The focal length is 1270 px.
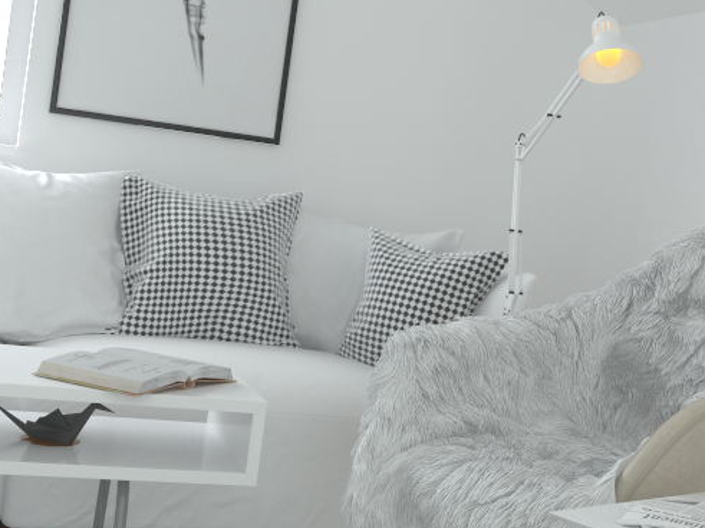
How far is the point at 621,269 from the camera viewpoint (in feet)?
13.9

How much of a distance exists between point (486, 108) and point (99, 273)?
153cm

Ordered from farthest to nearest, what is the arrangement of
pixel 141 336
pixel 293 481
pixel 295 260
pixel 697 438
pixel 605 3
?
1. pixel 605 3
2. pixel 295 260
3. pixel 141 336
4. pixel 293 481
5. pixel 697 438

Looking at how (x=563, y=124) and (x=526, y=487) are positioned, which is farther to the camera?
(x=563, y=124)

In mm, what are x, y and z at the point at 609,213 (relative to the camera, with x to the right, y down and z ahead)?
(888, -176, 4348)

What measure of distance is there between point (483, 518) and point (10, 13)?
110 inches

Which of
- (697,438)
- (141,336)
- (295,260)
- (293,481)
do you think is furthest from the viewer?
(295,260)

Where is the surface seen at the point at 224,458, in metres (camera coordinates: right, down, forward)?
(-0.25, 0.38, 2.53)

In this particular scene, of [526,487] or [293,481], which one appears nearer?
[526,487]

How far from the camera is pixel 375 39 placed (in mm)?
4234

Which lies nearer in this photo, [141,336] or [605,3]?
[141,336]

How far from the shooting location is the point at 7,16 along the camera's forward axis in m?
4.28

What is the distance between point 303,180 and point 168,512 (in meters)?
1.44

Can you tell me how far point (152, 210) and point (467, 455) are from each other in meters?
1.63

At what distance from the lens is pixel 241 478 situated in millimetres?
2424

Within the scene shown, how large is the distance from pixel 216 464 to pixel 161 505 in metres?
0.68

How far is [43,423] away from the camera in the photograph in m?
2.51

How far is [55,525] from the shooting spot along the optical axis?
119 inches

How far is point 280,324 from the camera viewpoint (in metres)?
3.62

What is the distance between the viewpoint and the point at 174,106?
13.4 feet

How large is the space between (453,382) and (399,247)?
44.0 inches

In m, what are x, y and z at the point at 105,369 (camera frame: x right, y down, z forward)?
(-0.45, 0.19, 2.39)

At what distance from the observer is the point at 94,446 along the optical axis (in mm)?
2496
